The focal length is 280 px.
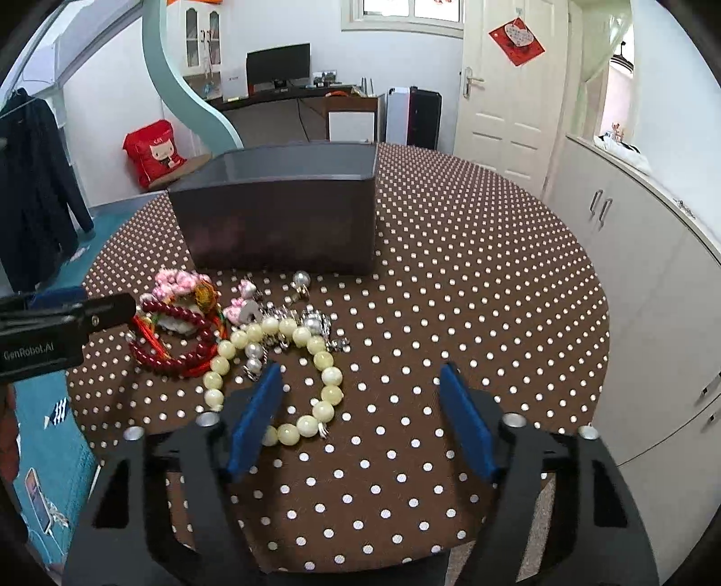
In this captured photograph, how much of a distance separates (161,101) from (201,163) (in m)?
0.777

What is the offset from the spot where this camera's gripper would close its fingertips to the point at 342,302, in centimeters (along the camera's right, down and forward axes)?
(-1.2, -3.1, 4.1)

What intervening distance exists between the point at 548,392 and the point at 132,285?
0.313 meters

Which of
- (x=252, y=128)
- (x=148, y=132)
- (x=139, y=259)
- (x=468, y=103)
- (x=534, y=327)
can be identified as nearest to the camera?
(x=534, y=327)

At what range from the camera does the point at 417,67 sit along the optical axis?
1.488 metres

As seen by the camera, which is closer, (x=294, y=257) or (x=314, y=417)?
(x=314, y=417)

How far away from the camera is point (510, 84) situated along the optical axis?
1350mm

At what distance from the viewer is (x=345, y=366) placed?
13.8 centimetres

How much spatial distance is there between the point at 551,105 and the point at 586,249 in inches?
58.41

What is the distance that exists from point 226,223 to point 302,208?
56mm

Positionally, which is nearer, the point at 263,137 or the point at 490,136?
the point at 490,136

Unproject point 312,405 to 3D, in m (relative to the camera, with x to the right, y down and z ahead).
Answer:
(-0.023, 0.052, 0.121)

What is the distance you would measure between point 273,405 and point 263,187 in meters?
0.118

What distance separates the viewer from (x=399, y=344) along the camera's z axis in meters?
0.148

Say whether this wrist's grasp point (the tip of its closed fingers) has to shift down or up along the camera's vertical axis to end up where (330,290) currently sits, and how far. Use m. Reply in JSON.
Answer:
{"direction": "up", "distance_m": 0.038}

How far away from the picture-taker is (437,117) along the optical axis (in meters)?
1.394

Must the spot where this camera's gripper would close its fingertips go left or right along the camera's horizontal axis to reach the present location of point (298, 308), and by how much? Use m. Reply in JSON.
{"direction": "left", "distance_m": 0.039}

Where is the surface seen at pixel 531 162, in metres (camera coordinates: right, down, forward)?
(1.352, -1.037, 1.723)

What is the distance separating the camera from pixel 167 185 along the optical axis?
131.4 centimetres

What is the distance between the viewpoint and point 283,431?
4.08 inches

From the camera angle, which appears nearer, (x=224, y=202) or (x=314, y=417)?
(x=314, y=417)

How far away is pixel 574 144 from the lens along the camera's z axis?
0.775m

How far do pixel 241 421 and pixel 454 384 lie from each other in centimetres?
7.7

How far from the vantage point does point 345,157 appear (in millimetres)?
218

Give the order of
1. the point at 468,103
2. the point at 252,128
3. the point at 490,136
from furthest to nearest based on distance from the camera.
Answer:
the point at 252,128 → the point at 490,136 → the point at 468,103

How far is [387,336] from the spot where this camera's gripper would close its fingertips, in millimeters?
30

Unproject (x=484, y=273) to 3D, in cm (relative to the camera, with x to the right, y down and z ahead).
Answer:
(9.2, -1.5, 19.2)
